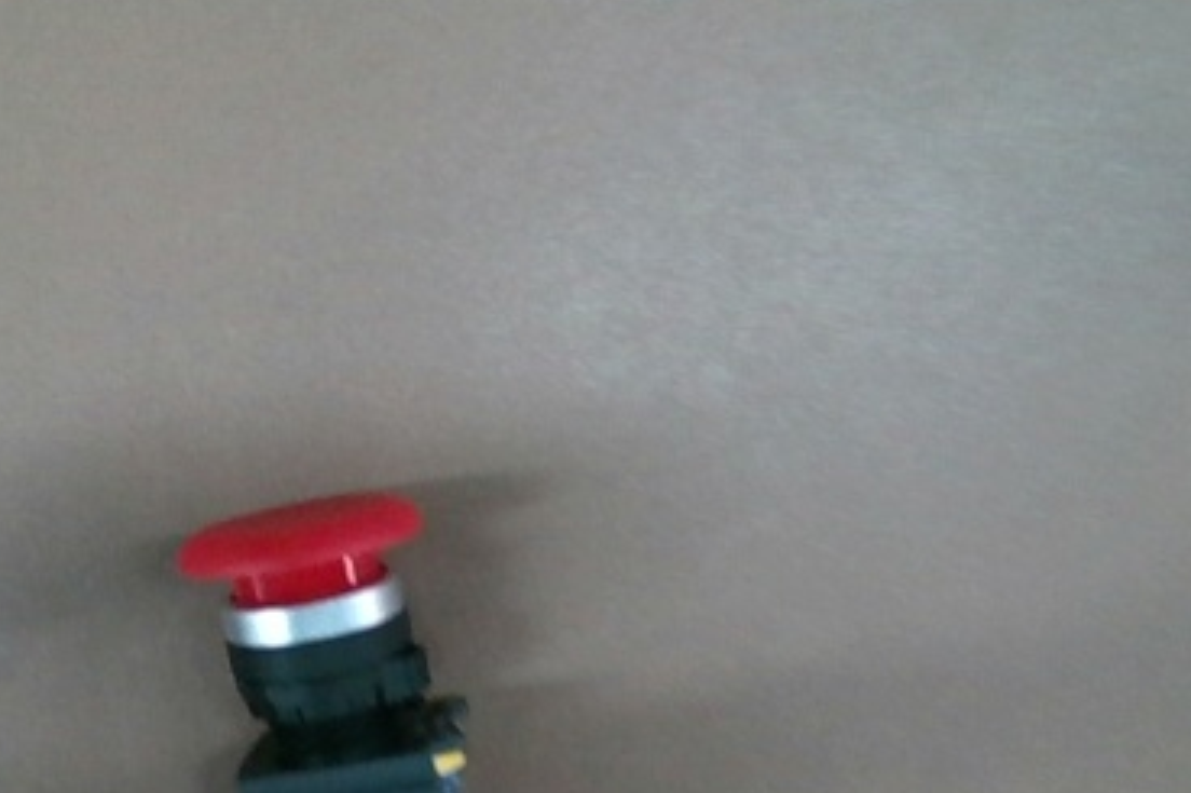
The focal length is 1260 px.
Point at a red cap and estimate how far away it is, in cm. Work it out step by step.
Pixel: (299, 545)
Opposite edges: (187, 575), (419, 529)
Size in pixels = √((419 - 187)² + (575 - 529)²) = 237 px
Actual size ≈ 3.7 cm
Depth = focal length · actual size / size in pixels = 1260 · 3.7 / 237 = 19.7 cm
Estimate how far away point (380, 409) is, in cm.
21.7
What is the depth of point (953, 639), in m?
0.219
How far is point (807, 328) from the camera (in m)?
0.212
